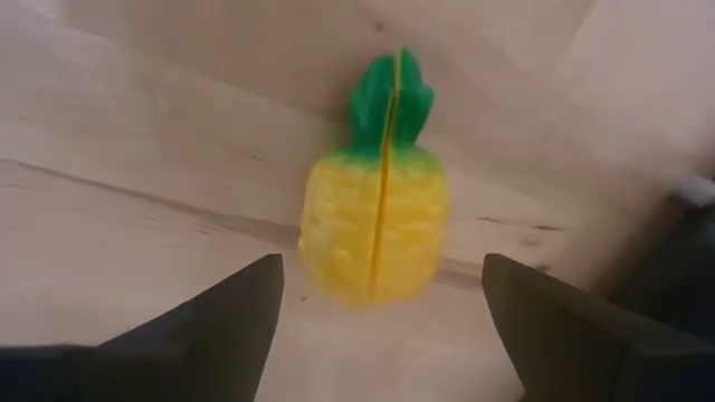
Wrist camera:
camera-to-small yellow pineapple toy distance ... 10.4 cm
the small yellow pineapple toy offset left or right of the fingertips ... 0.4 cm left
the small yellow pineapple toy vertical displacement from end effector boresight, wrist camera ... 2.2 cm up
